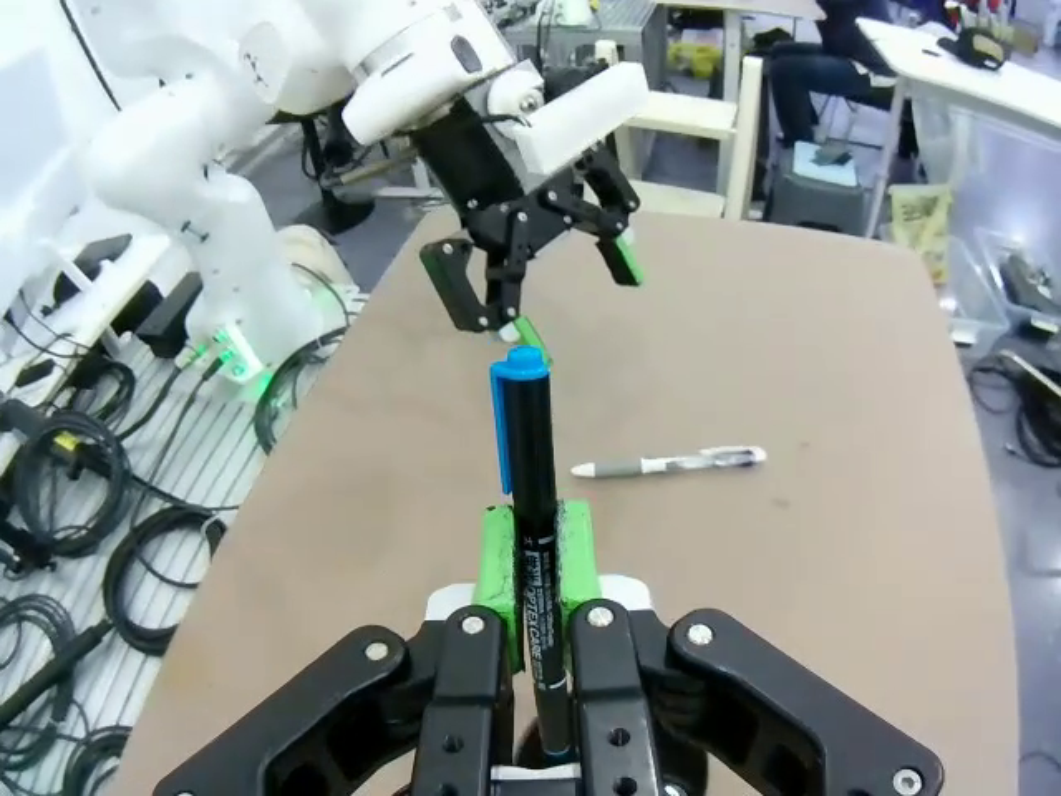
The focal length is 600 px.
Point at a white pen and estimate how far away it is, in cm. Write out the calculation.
Position in the image: (667, 466)
Edge pixels: (570, 471), (765, 454)
Span in pixels = sqrt((765 - 570)^2 + (471 - 454)^2) = 196 px
Physical span ≈ 14.3 cm
Depth = focal length * physical span / span in pixels = 600 * 14.3 / 196 = 43.8 cm
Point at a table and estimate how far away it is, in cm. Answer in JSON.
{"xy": [794, 332], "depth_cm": 50.1}
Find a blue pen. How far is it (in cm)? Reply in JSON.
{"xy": [531, 456], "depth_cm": 13.0}
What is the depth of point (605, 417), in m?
0.46
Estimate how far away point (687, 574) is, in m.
0.37
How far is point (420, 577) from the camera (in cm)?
38.7
